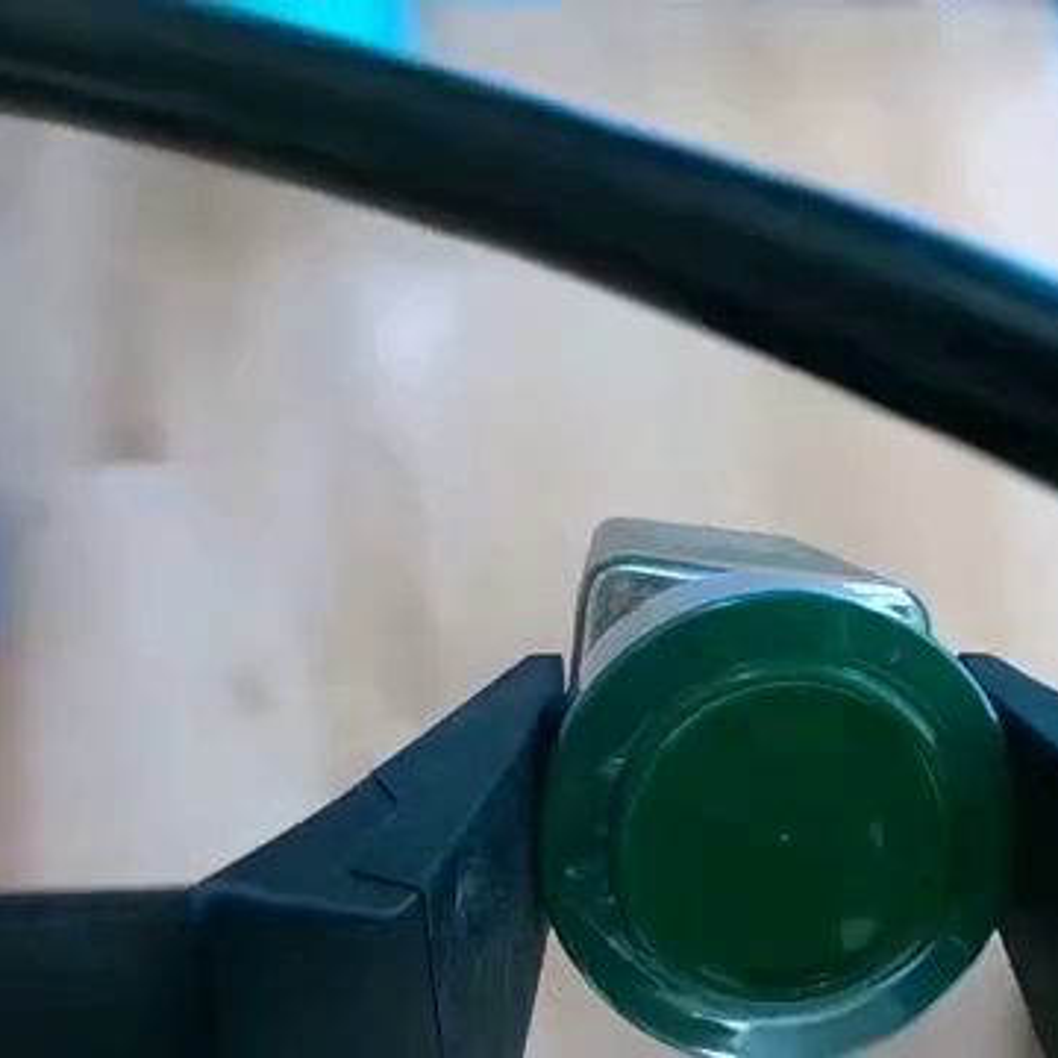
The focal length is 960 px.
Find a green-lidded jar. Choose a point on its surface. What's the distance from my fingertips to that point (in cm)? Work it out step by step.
Where the fingertips would meet: at (761, 696), depth ≈ 10.9 cm
Green-lidded jar: at (777, 824), depth ≈ 8.3 cm
Forward = object depth - fingertip depth = 8.3 - 10.9 = -2.6 cm
Right of the fingertips ≈ -0.1 cm
Down from the fingertips ≈ 0.7 cm
Straight-line distance = √(forward² + right² + down²) = √((-2.6)² + (-0.1)² + 0.7²) = 2.7 cm
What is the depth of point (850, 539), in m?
0.41
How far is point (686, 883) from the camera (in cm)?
8.2
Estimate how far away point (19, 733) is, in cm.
34.5
